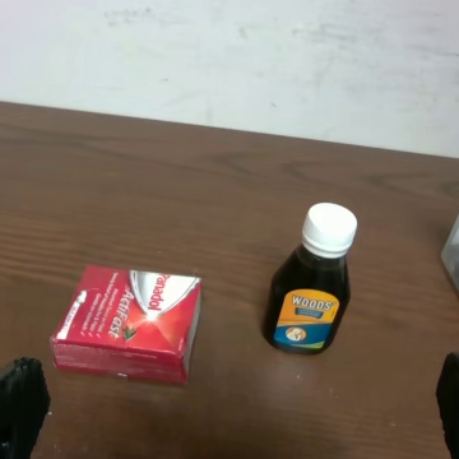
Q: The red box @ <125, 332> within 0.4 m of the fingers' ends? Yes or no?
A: yes
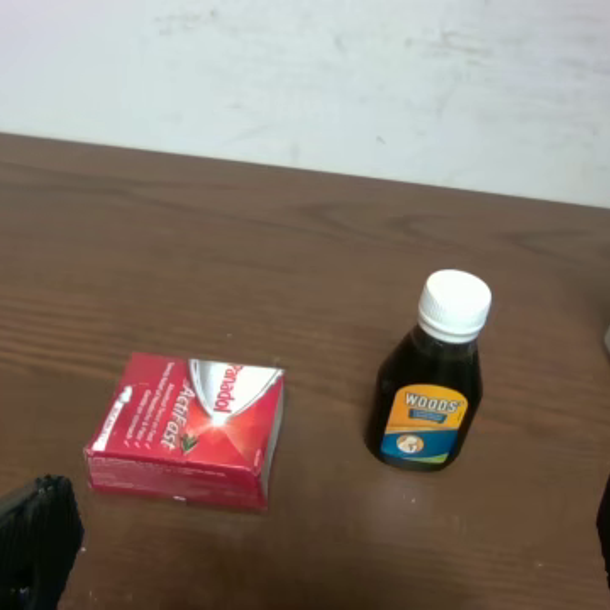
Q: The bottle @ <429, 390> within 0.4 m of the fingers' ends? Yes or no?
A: yes
